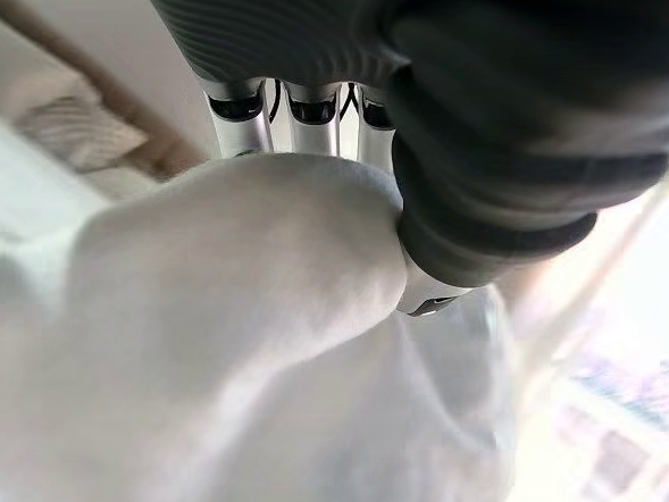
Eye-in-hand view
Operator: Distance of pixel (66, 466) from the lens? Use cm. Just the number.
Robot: 7.6
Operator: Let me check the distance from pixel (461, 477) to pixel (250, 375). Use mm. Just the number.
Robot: 86
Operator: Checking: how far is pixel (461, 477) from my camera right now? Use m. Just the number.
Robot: 0.118
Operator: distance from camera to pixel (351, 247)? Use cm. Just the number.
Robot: 8.9
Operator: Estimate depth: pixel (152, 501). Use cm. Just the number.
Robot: 8.3
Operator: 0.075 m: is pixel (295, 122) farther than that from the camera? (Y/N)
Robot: Y
